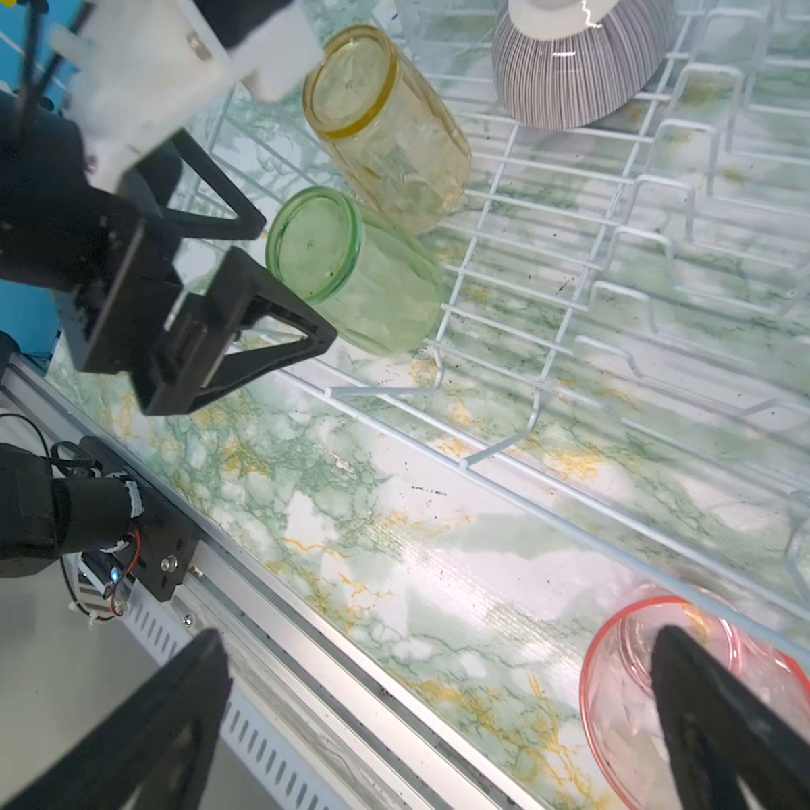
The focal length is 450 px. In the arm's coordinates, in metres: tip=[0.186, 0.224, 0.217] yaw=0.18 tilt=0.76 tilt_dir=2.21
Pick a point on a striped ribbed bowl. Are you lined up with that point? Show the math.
Striped ribbed bowl: at (565, 79)
Spot straight below the gripper: (565, 543)
Error right in the picture ≈ 0.023 m
Error up in the picture ≈ 0.251 m
Picture right, in the arm's axes = (cos(yaw), sin(yaw)) = (cos(0.18), sin(0.18)) = (0.984, 0.179)
Picture up, in the arm's axes = (-sin(yaw), cos(yaw)) = (-0.179, 0.984)
Move = error right · picture right + error up · picture up = 0.023 · (0.984, 0.179) + 0.251 · (-0.179, 0.984) = (-0.022, 0.251) m
Target = tip + move = (0.186, 0.224) + (-0.022, 0.251) = (0.164, 0.475) m
Distance to move = √((-0.022)² + 0.251²) = 0.252 m
Lined up (within 0.02 m)? 0.252 ≥ 0.02, so no
